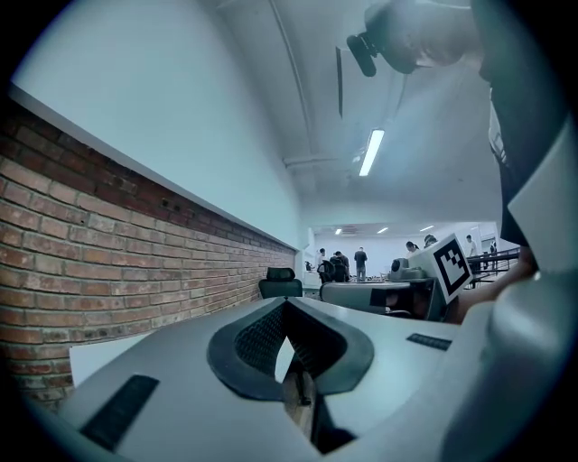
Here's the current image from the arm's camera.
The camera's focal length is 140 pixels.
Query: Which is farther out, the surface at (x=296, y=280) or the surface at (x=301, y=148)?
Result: the surface at (x=301, y=148)
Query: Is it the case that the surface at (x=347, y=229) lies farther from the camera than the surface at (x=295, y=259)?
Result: yes
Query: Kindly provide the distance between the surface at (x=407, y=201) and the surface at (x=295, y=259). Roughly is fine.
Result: around 3.5 m
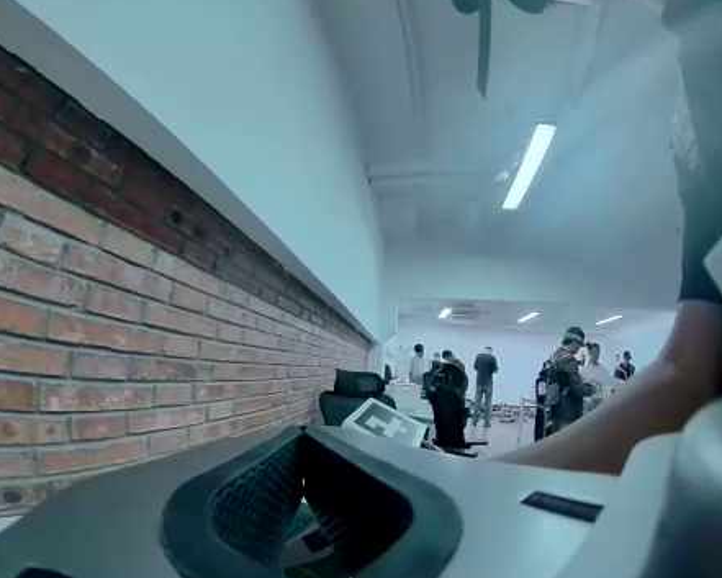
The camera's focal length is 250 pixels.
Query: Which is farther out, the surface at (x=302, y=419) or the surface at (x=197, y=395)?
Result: the surface at (x=302, y=419)
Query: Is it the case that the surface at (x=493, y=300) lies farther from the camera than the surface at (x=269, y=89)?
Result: yes
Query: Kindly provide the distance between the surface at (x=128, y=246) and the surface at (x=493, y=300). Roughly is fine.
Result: around 3.8 m
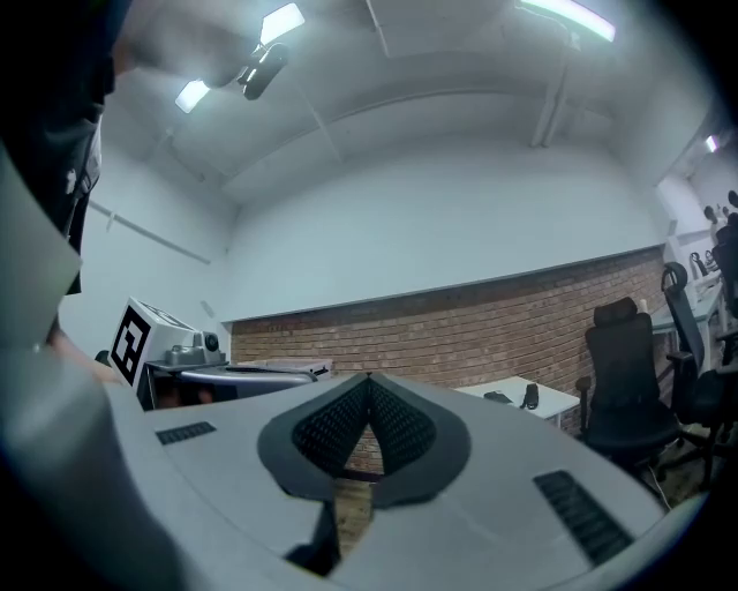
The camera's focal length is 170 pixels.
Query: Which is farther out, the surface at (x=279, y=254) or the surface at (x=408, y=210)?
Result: the surface at (x=279, y=254)
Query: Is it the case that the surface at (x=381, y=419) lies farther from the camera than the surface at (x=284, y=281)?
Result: no
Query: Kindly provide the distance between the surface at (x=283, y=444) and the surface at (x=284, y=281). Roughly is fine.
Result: around 1.6 m
